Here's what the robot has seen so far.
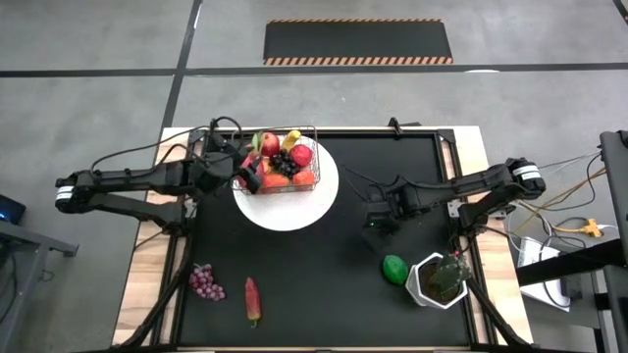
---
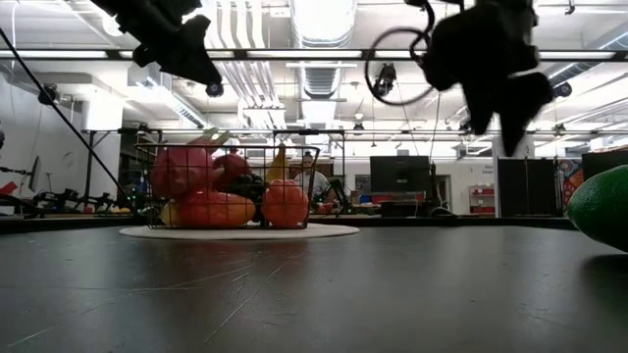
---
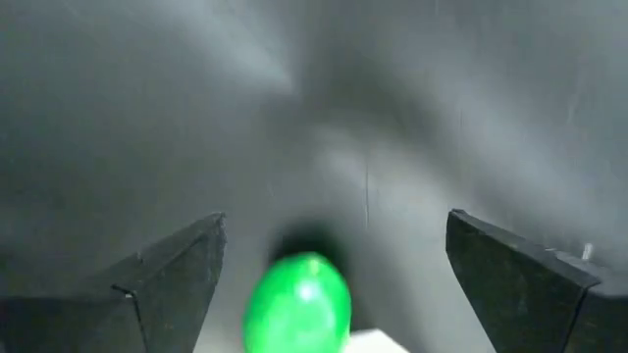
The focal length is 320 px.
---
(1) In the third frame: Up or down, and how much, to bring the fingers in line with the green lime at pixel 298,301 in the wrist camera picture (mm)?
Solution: down: 80 mm
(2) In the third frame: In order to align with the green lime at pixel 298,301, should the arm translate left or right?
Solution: left
